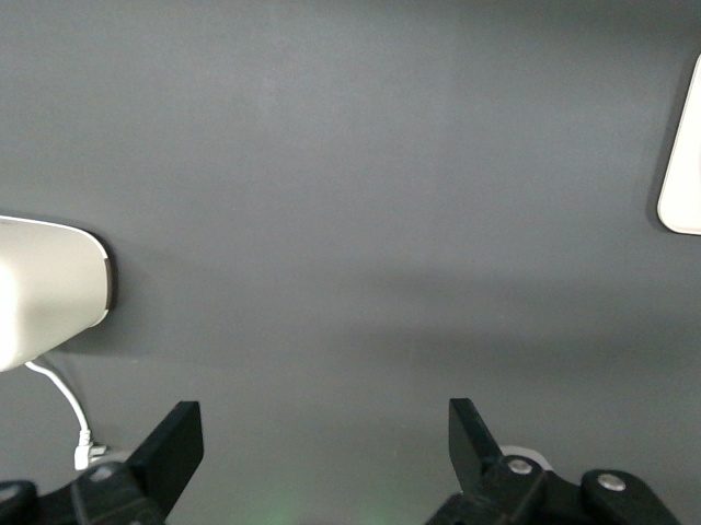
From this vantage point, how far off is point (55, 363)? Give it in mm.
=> 591
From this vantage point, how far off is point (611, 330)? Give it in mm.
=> 549
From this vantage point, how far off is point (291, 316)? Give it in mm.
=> 561
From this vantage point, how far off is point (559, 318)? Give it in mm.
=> 548
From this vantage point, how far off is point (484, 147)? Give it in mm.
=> 500
